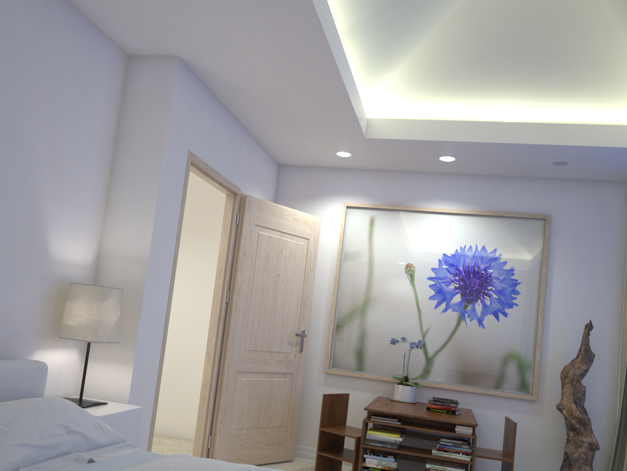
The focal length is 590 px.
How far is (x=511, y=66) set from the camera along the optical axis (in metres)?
3.96

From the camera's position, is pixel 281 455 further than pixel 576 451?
Yes

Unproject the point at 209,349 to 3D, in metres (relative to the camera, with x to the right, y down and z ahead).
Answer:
(-0.75, 0.82, 4.21)

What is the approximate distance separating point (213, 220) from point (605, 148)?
321 cm

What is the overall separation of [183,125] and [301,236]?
1663 millimetres

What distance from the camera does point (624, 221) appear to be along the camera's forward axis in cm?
465

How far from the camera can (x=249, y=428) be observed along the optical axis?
4.38 m

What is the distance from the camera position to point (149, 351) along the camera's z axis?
3.22m

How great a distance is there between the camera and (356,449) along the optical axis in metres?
4.15

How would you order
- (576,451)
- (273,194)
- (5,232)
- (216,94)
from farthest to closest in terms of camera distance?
1. (273,194)
2. (576,451)
3. (216,94)
4. (5,232)

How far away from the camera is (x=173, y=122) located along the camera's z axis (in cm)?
333

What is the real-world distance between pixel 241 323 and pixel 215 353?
30 centimetres

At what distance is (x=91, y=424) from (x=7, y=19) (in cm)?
171

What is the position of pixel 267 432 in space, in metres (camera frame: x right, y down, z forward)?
(-0.36, 1.53, 4.52)

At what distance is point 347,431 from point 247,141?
7.54 ft

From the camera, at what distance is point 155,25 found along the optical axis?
118 inches

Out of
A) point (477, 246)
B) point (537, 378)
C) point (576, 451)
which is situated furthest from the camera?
point (477, 246)

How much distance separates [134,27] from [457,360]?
336 cm

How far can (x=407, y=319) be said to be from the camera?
4859 millimetres

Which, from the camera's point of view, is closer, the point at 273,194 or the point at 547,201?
the point at 547,201

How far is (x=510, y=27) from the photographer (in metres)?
3.77

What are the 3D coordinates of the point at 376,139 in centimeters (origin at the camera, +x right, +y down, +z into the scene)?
(46, -69, 436)
